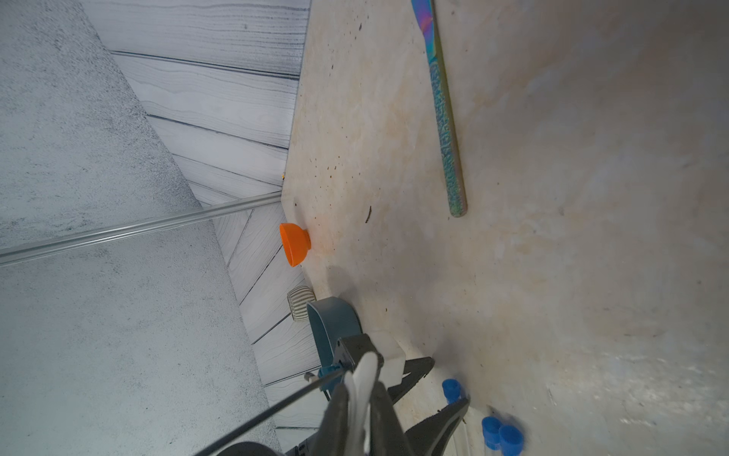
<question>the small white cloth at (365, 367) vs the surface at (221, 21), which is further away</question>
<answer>The surface at (221, 21) is farther.</answer>
